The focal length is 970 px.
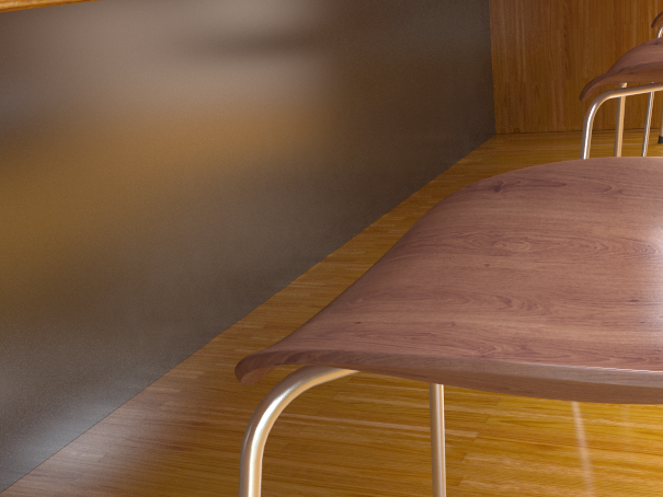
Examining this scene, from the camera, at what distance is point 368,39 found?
7.18 ft

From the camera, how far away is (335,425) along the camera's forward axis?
4.10ft

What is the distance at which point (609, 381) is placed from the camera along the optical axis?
37 centimetres

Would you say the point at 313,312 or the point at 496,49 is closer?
the point at 313,312

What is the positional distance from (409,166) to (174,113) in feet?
3.41

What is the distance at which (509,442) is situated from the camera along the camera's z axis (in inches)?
45.6

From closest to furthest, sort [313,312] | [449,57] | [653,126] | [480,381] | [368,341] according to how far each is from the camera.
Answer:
1. [480,381]
2. [368,341]
3. [313,312]
4. [449,57]
5. [653,126]

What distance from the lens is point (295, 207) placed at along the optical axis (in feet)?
6.16

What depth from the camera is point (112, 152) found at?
1358 millimetres

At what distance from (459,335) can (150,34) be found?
1.05m

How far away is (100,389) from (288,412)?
27 centimetres

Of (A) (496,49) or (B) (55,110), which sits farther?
(A) (496,49)

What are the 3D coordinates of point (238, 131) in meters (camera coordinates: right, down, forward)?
(-0.16, -0.20, 1.67)

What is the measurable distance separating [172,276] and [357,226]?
0.73m

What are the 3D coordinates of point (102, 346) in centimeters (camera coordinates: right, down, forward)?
(-32, 14, 134)

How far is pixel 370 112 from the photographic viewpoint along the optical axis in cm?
221

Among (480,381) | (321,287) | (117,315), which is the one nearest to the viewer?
(480,381)

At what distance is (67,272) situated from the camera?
1.27m

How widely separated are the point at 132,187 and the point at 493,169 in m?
1.46

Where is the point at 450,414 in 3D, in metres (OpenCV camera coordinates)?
(0.15, 0.21, 1.25)

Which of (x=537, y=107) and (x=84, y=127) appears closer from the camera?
(x=84, y=127)

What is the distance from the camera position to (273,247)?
180cm

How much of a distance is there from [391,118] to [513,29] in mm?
909
